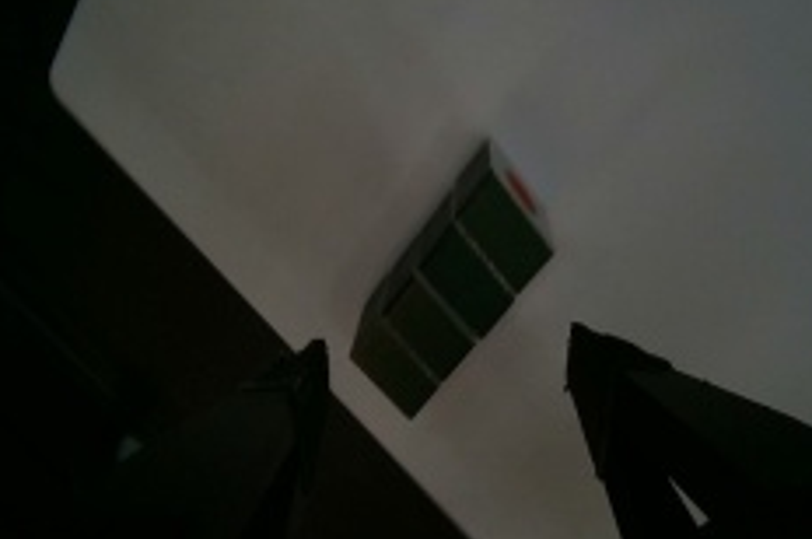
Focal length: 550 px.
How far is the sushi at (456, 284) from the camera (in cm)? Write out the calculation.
Actual span: about 4.6 cm
Edge pixels: (407, 247), (499, 316)
Apparent span = sqrt((499 - 407)^2 + (316 - 247)^2) = 115 px
Depth = focal length * actual span / apparent span = 550 * 4.6 / 115 = 22.0 cm
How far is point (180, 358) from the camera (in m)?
0.282
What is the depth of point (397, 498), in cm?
29.9
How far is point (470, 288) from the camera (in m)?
0.225
